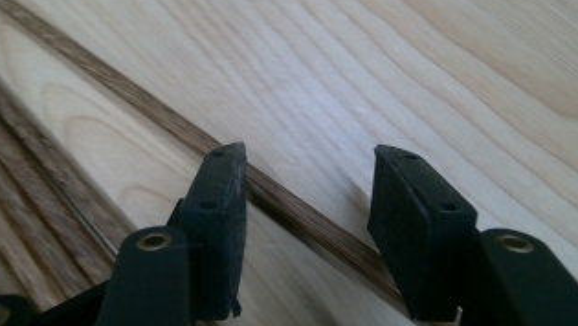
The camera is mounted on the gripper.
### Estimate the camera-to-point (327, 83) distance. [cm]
12.7 cm

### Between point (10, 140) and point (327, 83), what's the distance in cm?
9.5 cm

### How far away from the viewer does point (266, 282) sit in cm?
10.4 cm

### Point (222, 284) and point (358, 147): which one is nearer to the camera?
point (222, 284)

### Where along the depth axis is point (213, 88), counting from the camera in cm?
12.5 cm

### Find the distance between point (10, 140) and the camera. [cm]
11.1 cm

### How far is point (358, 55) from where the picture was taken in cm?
13.2 cm

